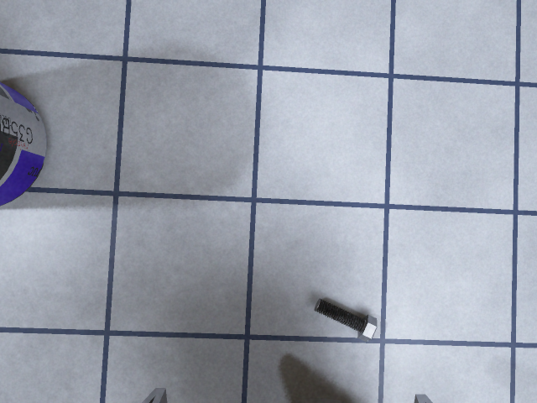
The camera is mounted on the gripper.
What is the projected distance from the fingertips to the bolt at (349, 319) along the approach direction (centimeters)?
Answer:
5.4 centimeters.
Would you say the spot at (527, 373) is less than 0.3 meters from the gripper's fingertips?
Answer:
Yes.
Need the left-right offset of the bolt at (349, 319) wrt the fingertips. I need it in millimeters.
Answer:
Right 24 millimeters.
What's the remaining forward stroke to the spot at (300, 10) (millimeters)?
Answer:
116 millimeters.
